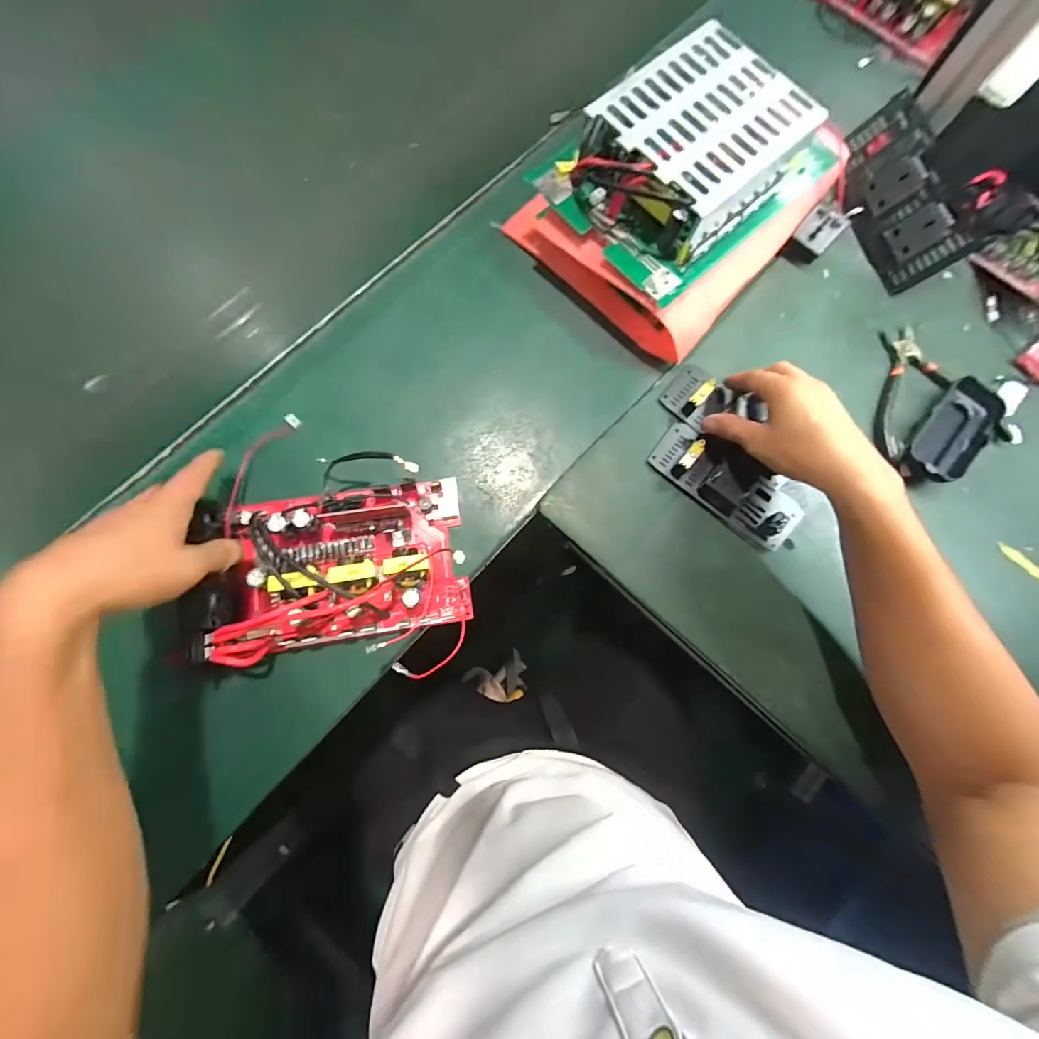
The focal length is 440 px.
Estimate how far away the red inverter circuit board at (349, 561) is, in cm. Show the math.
Endpoints: (187, 610), (469, 578)
Physical size ~ 23.8 cm
Apparent size = sqrt((469 - 187)**2 + (610 - 578)**2) = 284 px
Depth = focal length * physical size / apparent size = 440 * 23.8 / 284 = 36.9 cm
